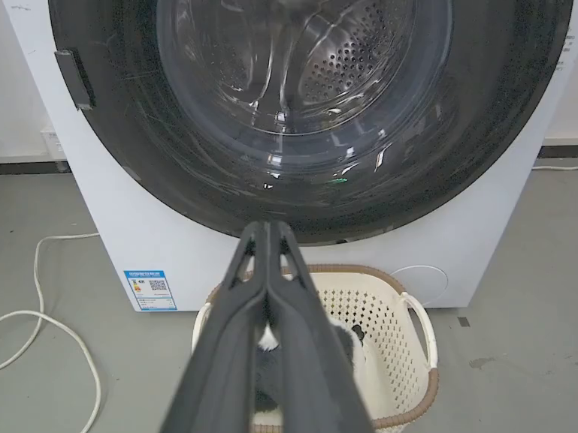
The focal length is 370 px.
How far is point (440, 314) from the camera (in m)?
0.682
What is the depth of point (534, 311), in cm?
66.9
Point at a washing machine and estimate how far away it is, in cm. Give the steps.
Position in the image: (312, 88)
Edge pixels: (55, 130), (545, 130)
Apparent span = 545 - 55 = 490 px
Physical span ≈ 59.3 cm
Depth = focal length * physical span / apparent span = 370 * 59.3 / 490 = 44.8 cm
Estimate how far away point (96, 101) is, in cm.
39.6
